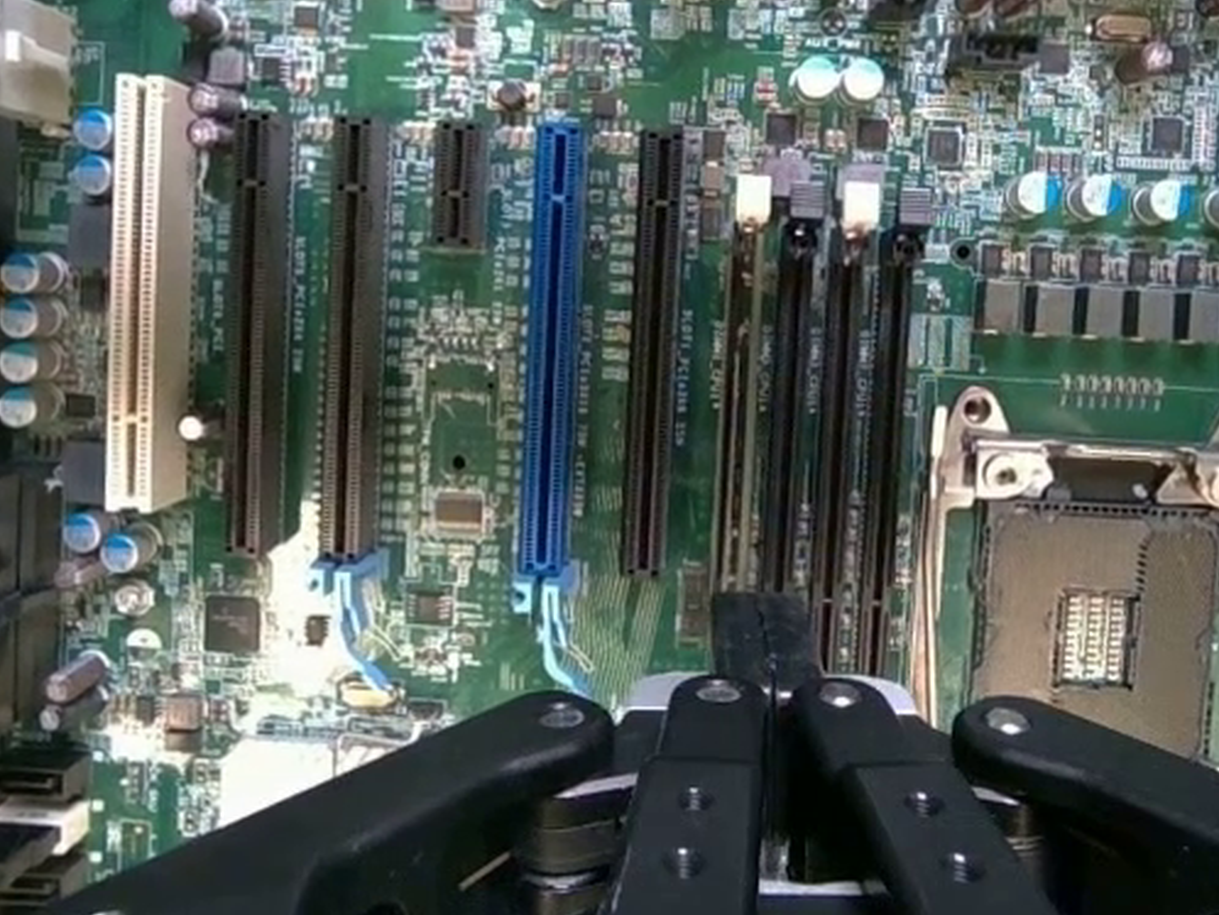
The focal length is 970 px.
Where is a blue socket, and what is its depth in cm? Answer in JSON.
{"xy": [551, 363], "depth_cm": 19.3}
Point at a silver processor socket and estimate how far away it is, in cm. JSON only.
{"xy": [1110, 595], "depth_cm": 20.0}
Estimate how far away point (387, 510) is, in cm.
20.1
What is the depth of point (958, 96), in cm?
19.6
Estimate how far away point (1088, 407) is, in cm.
19.9
